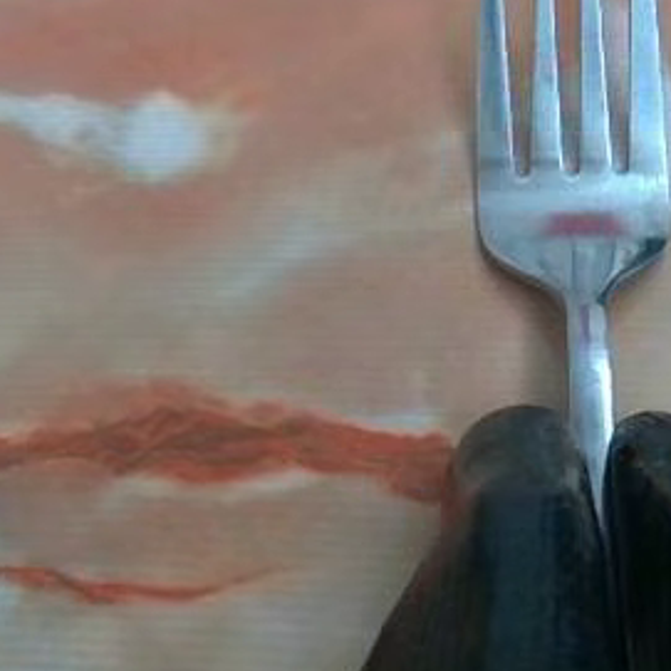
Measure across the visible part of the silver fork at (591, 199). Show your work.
True size ≈ 2.5 cm
Edge pixels: (476, 199), (667, 199)
Apparent size = 667 - 476 = 191 px
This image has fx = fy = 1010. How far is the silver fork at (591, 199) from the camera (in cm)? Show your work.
Depth = focal length · true size / apparent size = 1010 · 2.5 / 191 = 13.2 cm
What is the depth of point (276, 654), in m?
0.10
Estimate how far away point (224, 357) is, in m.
0.12
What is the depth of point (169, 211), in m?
0.13
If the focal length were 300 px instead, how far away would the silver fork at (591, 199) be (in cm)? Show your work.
Depth = focal length · true size / apparent size = 300 · 2.5 / 191 = 3.9 cm
